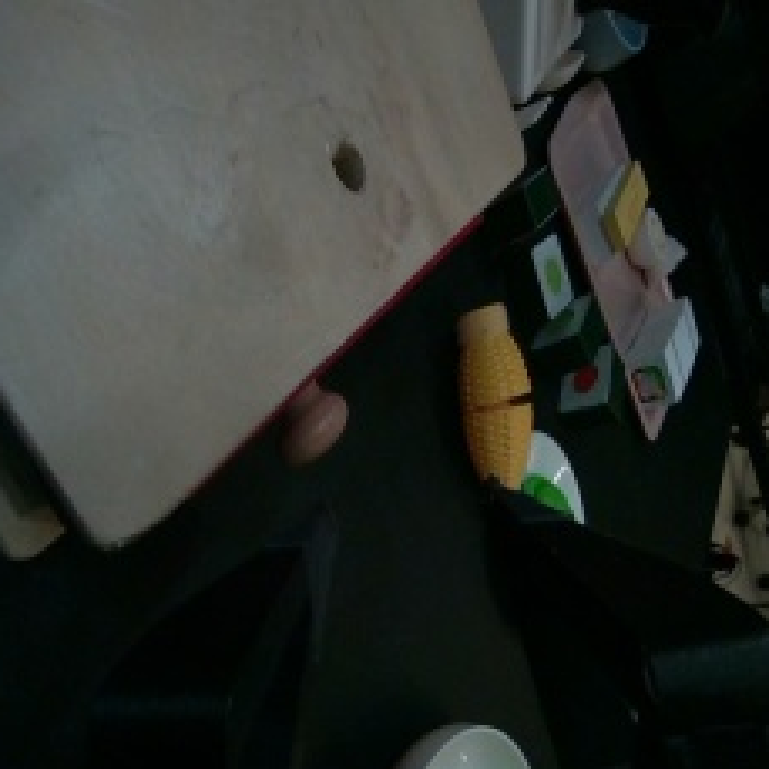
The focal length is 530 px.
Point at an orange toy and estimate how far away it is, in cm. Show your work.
Location: (495, 377)
Edge pixels: (461, 400), (528, 393)
Apparent size = √((528 - 461)² + (400 - 393)²) = 67 px
Actual size ≈ 3.5 cm
Depth = focal length × actual size / apparent size = 530 × 3.5 / 67 = 27.7 cm
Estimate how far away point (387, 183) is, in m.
0.118
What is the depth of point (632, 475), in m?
0.443
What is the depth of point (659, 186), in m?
0.572
